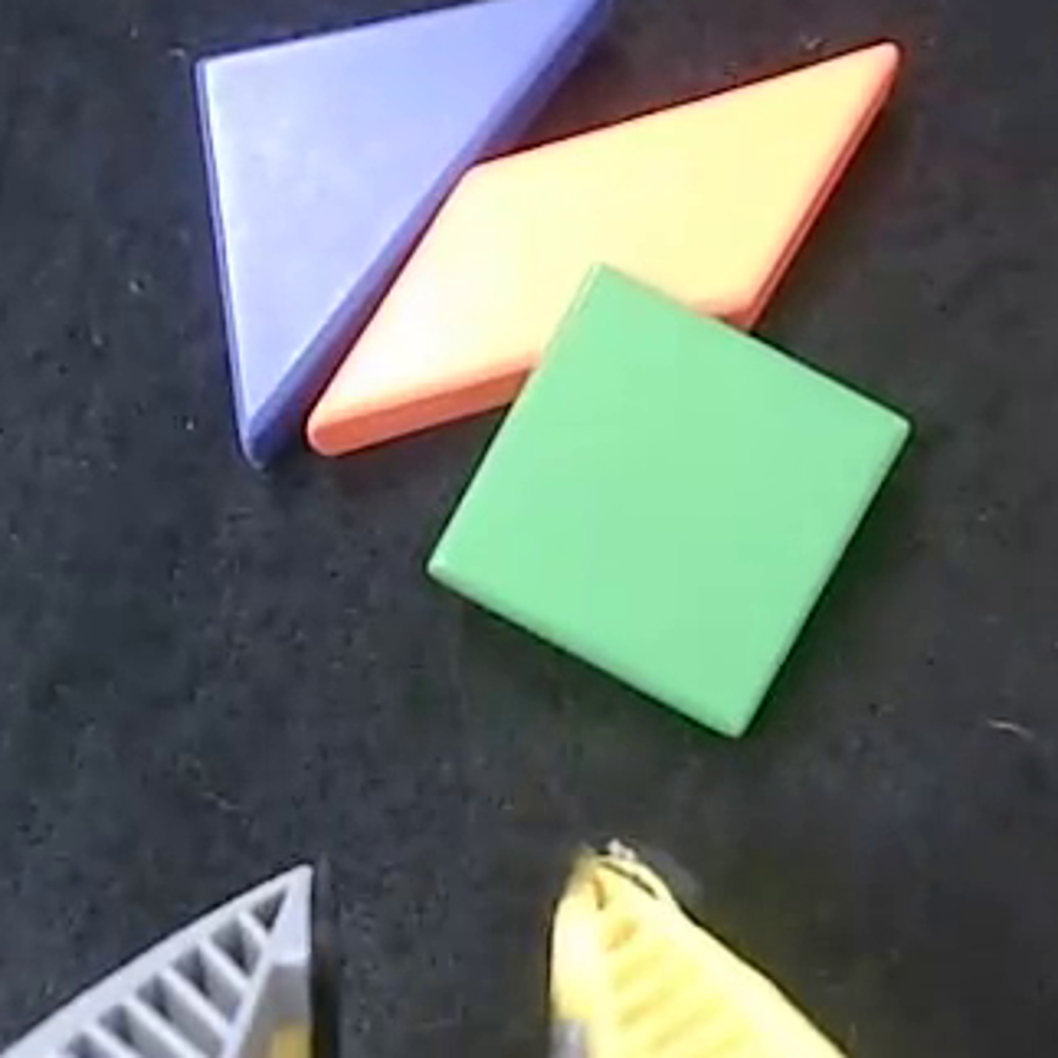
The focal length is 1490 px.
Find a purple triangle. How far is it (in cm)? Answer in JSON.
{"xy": [345, 132], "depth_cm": 16.0}
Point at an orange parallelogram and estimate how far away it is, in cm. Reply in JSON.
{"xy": [692, 198], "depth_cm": 15.5}
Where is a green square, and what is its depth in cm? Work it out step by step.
Position in the image: (666, 502)
Endpoints: (581, 656), (752, 342)
Apparent size = sqrt((752 - 581)**2 + (656 - 342)**2) = 358 px
Real size ~ 3.4 cm
Distance = focal length * real size / apparent size = 1490 * 3.4 / 358 = 14.2 cm
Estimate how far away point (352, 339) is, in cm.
15.7
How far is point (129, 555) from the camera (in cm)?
16.3
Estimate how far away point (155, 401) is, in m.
0.166
